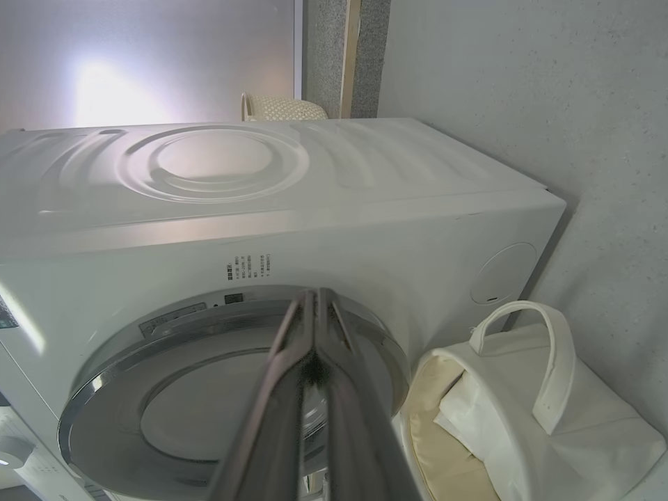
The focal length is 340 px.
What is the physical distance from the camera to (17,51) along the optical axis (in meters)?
0.799

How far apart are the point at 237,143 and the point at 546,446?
524 mm

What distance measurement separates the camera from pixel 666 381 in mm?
367

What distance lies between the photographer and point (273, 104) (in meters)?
0.857

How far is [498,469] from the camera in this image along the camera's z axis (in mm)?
498

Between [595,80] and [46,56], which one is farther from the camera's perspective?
[46,56]

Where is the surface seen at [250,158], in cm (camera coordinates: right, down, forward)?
(-11.5, -12.7, 46.6)

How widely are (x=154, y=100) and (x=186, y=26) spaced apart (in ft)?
0.735

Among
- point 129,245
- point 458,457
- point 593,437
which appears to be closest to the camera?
point 129,245

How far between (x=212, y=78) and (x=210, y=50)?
0.244ft

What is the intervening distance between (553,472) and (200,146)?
568 mm

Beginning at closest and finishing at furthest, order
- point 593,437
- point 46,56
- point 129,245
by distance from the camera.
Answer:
1. point 129,245
2. point 593,437
3. point 46,56

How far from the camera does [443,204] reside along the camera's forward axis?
394 millimetres

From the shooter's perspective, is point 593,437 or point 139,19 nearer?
point 593,437

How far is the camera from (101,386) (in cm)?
29.6

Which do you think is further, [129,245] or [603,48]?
[603,48]

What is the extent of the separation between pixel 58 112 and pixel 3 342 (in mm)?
903

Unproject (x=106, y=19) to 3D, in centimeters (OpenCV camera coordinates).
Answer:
(-58.8, -59.9, 82.7)

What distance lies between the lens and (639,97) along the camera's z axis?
358 mm

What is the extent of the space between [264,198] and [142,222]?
4.96 inches

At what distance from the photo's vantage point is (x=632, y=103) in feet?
1.195

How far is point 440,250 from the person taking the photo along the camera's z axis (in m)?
0.398

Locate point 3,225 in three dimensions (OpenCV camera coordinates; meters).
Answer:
(-0.304, -0.023, 0.290)
